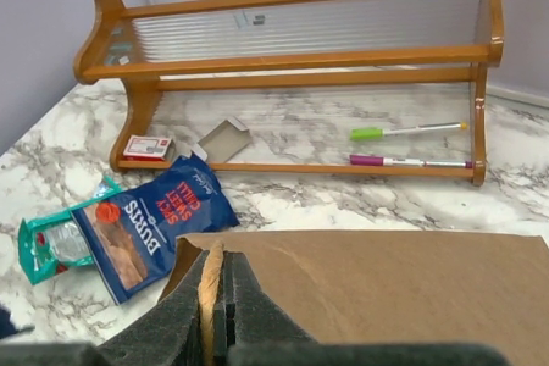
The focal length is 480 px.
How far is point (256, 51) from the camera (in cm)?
57.3
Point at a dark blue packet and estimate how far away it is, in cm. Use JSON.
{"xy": [131, 228], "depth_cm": 60.5}
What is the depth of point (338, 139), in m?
0.65
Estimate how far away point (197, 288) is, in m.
0.11
